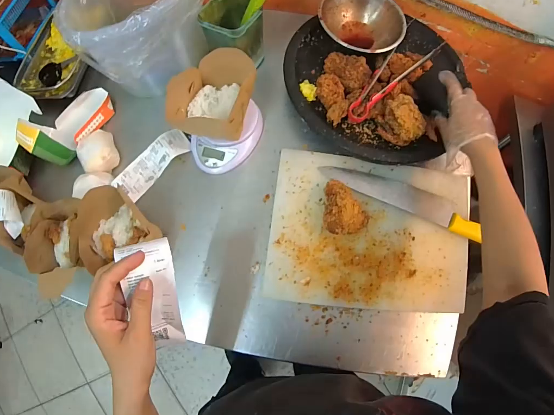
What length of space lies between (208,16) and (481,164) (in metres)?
0.500

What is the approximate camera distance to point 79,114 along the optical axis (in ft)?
1.926

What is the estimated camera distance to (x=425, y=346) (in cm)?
48.6

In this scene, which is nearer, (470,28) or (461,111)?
(461,111)

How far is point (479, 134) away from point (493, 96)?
432 millimetres

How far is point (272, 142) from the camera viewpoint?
1.934 feet

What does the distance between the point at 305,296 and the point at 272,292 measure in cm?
5.2

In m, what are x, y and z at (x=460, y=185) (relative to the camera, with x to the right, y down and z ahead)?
(0.333, -0.041, 0.542)

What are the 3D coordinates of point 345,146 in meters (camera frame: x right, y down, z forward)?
(0.109, -0.099, 0.524)

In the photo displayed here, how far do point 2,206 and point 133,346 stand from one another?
427mm

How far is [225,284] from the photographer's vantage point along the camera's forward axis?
52.4 centimetres

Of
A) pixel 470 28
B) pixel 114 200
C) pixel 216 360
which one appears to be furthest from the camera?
pixel 216 360

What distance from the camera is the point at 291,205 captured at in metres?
0.539

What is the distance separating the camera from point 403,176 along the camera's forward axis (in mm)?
558

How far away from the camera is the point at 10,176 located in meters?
0.489

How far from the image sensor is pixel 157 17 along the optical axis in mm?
394

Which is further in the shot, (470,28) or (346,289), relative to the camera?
(470,28)

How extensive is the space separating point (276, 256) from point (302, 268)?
4.5 cm

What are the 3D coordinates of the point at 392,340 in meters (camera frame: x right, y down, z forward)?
(0.188, 0.218, 0.495)

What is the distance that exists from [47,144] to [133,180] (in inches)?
7.52

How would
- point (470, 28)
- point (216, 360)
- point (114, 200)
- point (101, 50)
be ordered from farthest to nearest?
point (216, 360) > point (470, 28) > point (114, 200) > point (101, 50)

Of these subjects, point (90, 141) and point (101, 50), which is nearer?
point (101, 50)

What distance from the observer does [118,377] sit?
25.9cm
